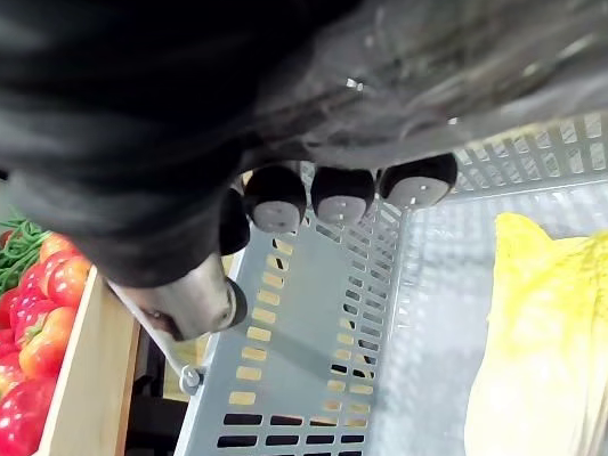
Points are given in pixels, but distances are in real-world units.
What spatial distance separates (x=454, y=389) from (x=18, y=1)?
0.972 feet

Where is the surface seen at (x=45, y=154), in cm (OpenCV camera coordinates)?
(-4.2, -1.2, 5.2)

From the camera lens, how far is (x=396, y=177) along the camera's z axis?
0.10m

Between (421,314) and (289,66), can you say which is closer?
(289,66)

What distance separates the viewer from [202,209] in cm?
6.4

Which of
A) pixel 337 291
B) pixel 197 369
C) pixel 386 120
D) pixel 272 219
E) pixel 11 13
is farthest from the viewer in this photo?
pixel 337 291

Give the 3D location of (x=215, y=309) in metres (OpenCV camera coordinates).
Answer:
(-0.027, 0.025, 0.102)

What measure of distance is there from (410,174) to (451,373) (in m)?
0.22

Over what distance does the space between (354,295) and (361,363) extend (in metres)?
0.05

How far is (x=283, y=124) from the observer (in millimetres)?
66

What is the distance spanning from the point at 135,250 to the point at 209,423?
144 mm

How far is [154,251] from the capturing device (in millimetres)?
66

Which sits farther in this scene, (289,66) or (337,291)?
(337,291)

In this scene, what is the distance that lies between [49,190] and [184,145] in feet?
0.09

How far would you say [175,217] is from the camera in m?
0.06

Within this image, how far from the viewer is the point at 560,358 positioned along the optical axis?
0.18 m

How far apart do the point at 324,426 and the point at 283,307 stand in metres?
0.10

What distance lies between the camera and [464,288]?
0.934ft

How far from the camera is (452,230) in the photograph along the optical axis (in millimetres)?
306

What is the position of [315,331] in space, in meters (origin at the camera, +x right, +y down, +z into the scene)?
(0.007, 0.068, 0.228)

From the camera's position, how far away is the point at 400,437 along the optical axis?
0.26 m

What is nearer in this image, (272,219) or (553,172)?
(272,219)

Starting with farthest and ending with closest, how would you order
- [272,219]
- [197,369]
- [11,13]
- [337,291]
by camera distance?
[337,291] > [197,369] > [272,219] > [11,13]
